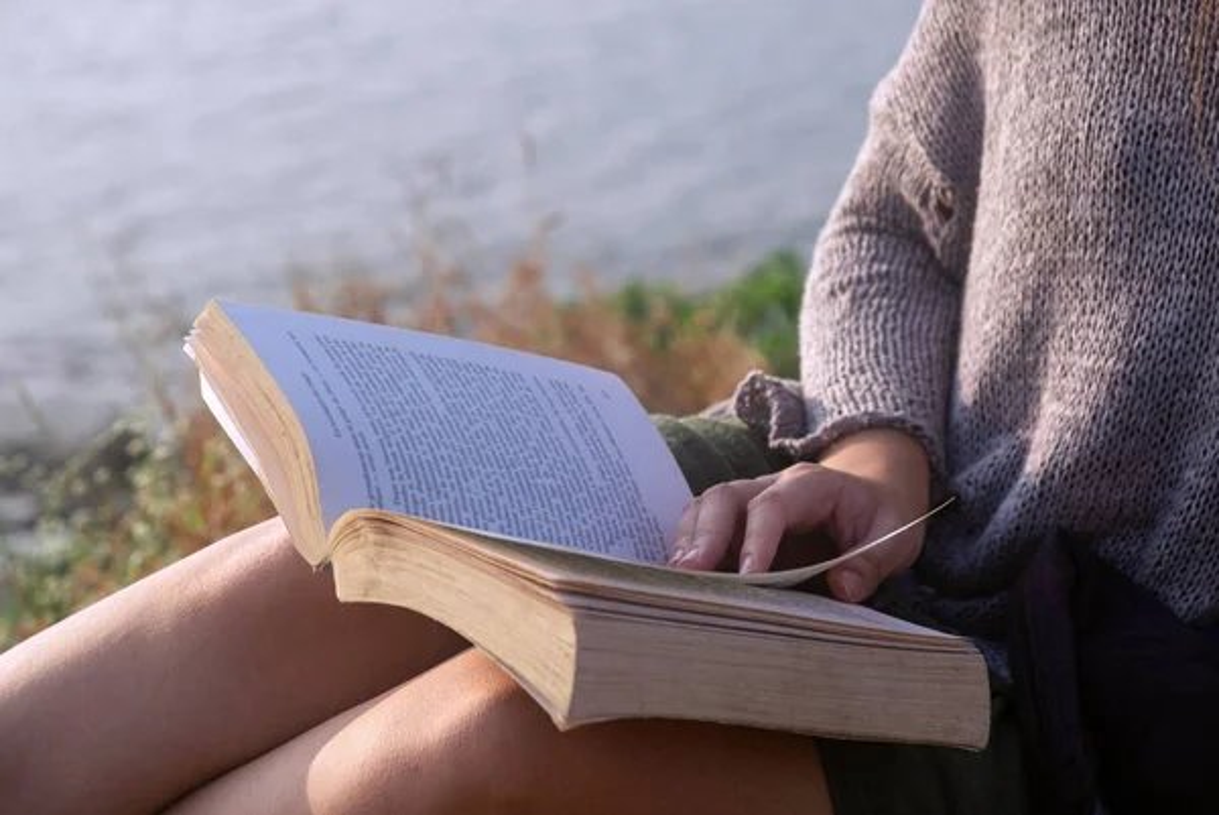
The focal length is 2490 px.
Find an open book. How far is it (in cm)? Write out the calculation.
Position in the image: (553, 535)
Opposite edges: (187, 346), (980, 742)
Size in the image = √((980 - 187)² + (742 - 346)²) = 886 px
Real size ≈ 25.0 cm
Distance from the camera = focal length × real size / size in the image = 2490 × 25.0 / 886 = 70.3 cm
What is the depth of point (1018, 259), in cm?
83.1
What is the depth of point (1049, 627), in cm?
74.0
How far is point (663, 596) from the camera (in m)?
0.632
